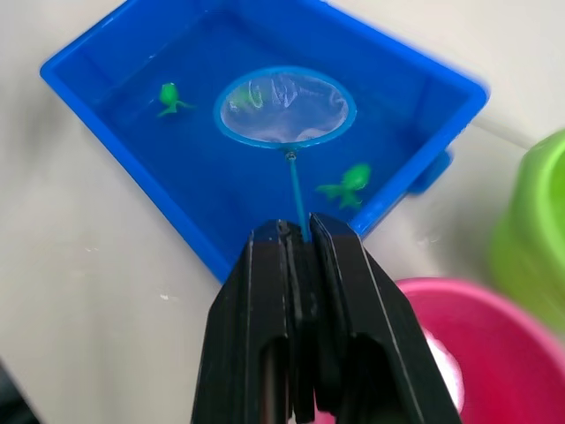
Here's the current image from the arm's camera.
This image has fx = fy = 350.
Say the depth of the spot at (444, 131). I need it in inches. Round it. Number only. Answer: 8
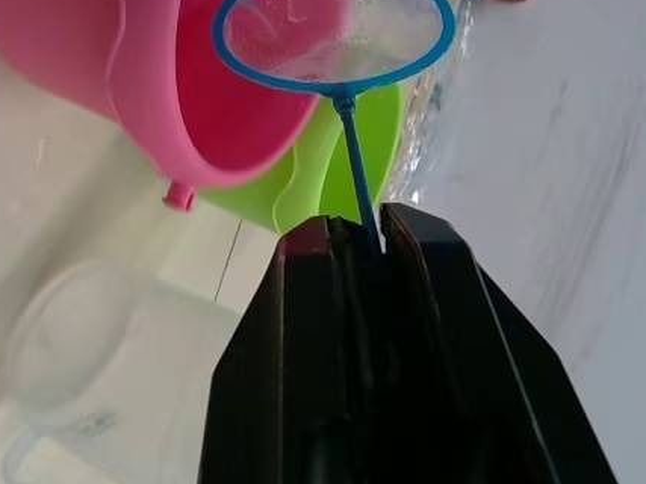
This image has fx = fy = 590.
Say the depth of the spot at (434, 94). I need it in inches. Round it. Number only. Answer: 30
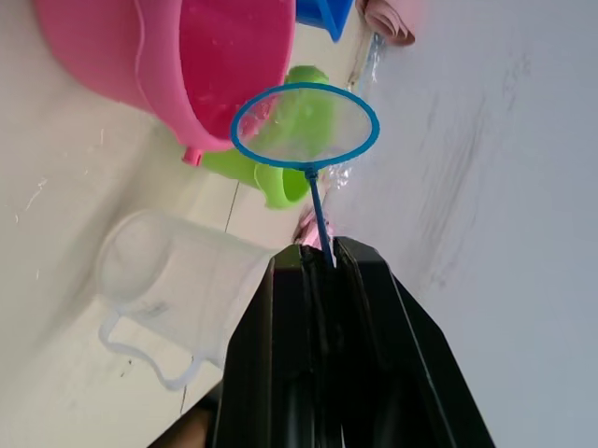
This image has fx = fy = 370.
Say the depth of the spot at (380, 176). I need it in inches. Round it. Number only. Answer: 29
